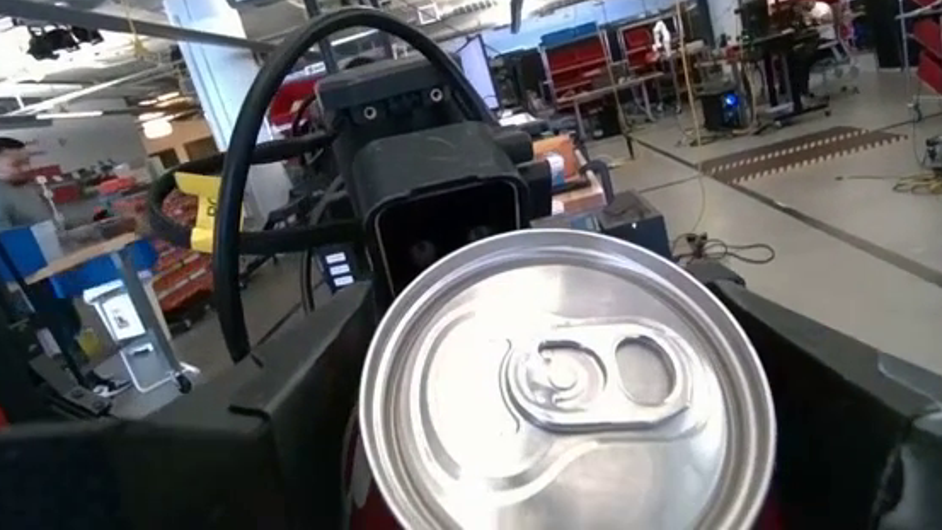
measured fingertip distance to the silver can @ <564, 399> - 0.04 m
